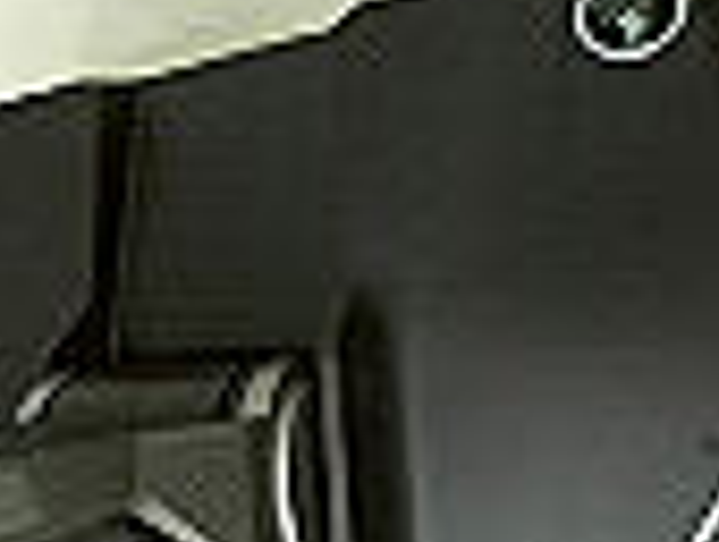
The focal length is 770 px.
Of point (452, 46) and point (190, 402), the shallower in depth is point (190, 402).
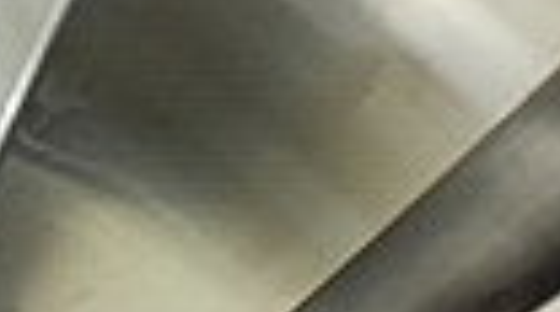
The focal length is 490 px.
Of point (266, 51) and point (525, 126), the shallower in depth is point (266, 51).
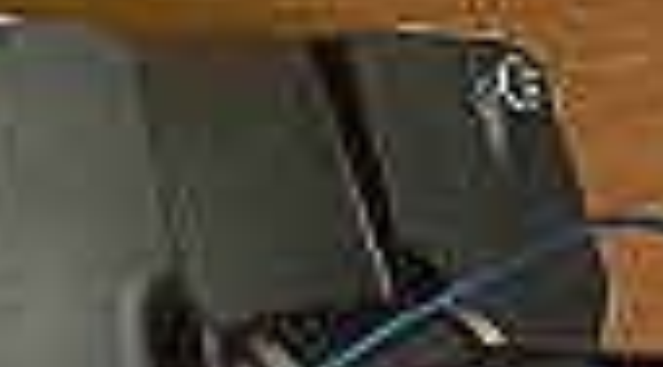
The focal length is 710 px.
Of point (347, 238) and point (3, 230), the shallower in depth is point (3, 230).
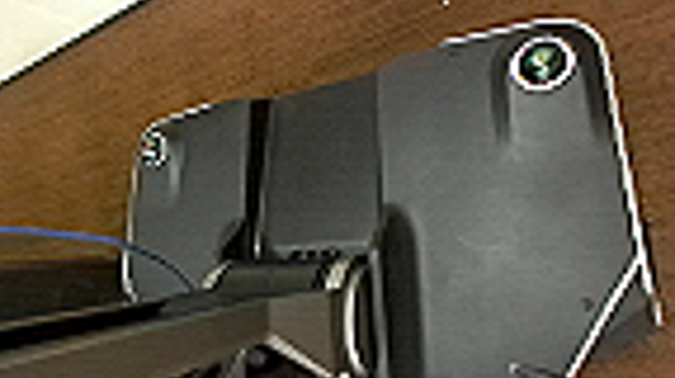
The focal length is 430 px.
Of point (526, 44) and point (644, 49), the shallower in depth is point (526, 44).
